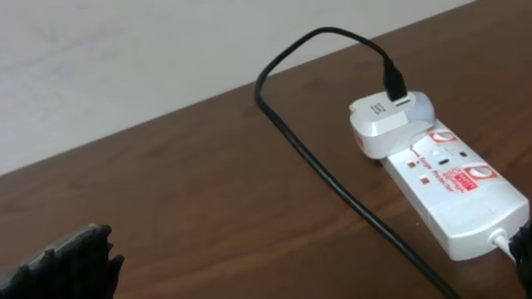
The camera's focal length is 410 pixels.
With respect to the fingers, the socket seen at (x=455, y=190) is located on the right.
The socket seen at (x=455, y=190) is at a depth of two hundred ninety-five millimetres.
